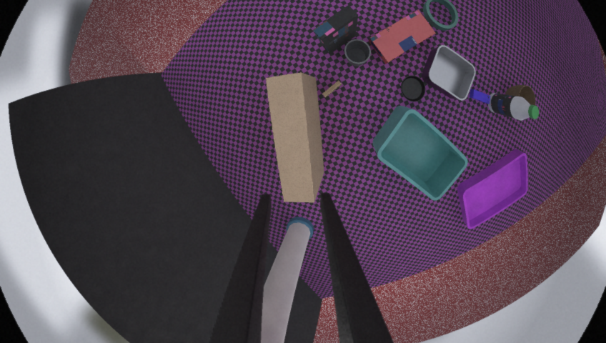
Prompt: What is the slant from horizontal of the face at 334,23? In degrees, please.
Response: About 0°

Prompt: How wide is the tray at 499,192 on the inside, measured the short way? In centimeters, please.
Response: About 14.9 centimeters

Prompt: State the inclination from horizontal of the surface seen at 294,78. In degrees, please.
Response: About 0°

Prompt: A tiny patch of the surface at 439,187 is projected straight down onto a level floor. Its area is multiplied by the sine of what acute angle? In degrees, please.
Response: About 0°

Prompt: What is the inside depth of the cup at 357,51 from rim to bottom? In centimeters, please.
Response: About 6.6 centimeters

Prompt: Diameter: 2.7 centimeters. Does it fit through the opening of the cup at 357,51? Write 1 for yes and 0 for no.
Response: 1

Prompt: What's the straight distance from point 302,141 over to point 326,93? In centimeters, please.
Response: About 15.9 centimeters

